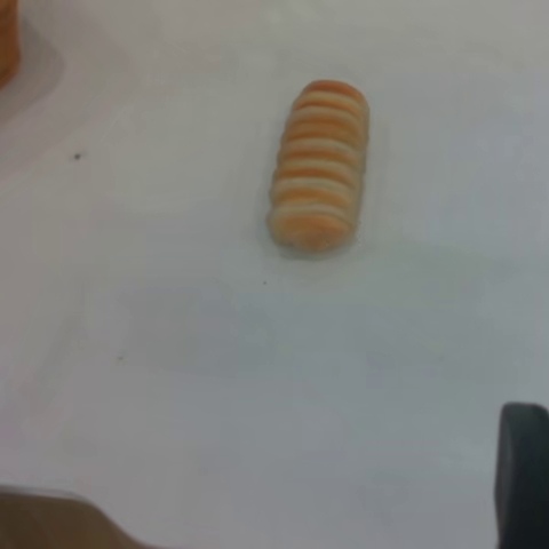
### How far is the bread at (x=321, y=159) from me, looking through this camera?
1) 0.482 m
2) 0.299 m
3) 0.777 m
1)

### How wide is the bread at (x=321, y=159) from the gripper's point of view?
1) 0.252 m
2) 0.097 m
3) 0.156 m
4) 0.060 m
4)

